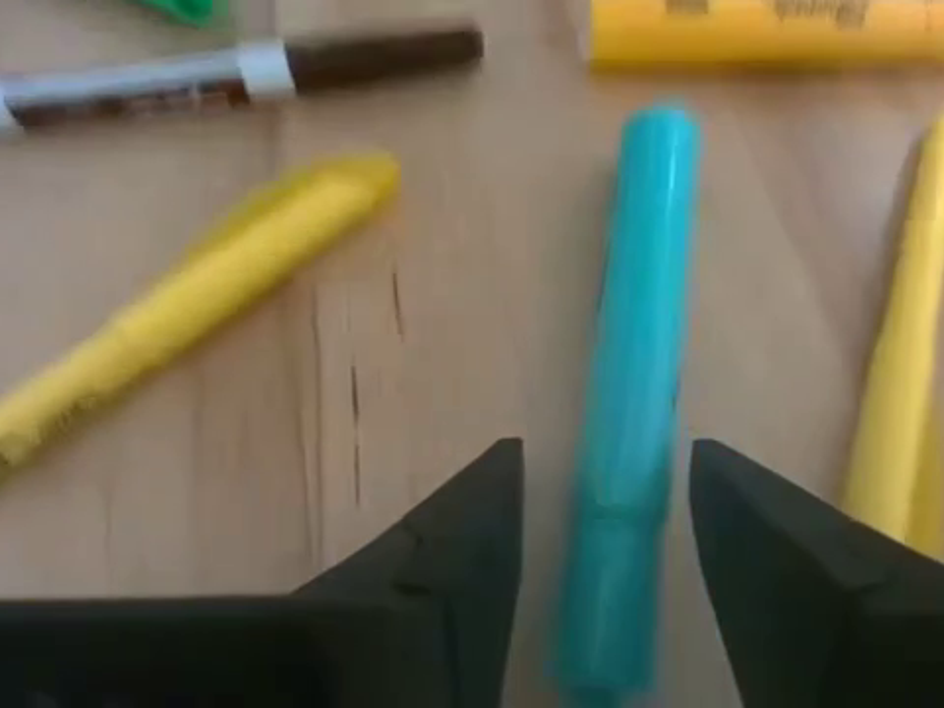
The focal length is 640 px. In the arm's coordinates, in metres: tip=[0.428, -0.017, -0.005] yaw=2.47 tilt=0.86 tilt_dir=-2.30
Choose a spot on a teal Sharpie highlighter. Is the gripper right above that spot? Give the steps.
Teal Sharpie highlighter: at (608, 606)
Spot straight below the gripper: (613, 465)
Offset right in the picture ~ -0.002 m
Offset up in the picture ~ -0.023 m
Picture right, in the arm's axes = (cos(yaw), sin(yaw)) = (cos(2.47), sin(2.47)) = (-0.783, 0.622)
Picture up, in the arm's axes = (-sin(yaw), cos(yaw)) = (-0.622, -0.783)
Move = offset right * picture right + offset up * picture up = -0.002 * (-0.783, 0.622) + (-0.023) * (-0.622, -0.783) = (0.016, 0.017) m
Goal = tip + move = (0.428, -0.017) + (0.016, 0.017) = (0.444, 0.000) m
Distance to move = sqrt(0.016**2 + 0.017**2) = 0.023 m
Lined up (within 0.02 m)? 0.023 >= 0.02, so no
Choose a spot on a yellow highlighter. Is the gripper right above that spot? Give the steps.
Yellow highlighter: at (290, 223)
Spot straight below the gripper: (613, 465)
Offset right in the picture ~ -0.063 m
Offset up in the picture ~ 0.049 m
Picture right, in the arm's axes = (cos(yaw), sin(yaw)) = (cos(2.47), sin(2.47)) = (-0.783, 0.622)
Picture up, in the arm's axes = (-sin(yaw), cos(yaw)) = (-0.622, -0.783)
Move = offset right * picture right + offset up * picture up = -0.063 * (-0.783, 0.622) + 0.049 * (-0.622, -0.783) = (0.019, -0.078) m
Goal = tip + move = (0.428, -0.017) + (0.019, -0.078) = (0.447, -0.095) m
Distance to move = sqrt(0.019**2 + (-0.078)**2) = 0.080 m
Lined up (within 0.02 m)? 0.080 >= 0.02, so no
